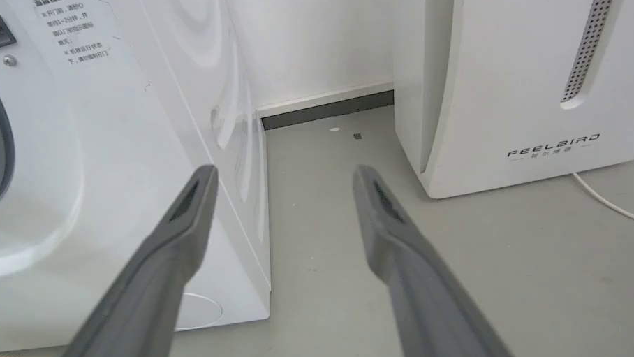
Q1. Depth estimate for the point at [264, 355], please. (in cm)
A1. 50.8cm

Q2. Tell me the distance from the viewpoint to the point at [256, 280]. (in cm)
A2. 46.9cm

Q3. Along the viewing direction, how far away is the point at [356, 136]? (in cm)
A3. 84.0cm

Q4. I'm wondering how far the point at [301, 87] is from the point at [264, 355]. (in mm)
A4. 585mm

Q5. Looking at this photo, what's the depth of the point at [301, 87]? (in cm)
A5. 83.9cm

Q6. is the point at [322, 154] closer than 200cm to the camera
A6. Yep

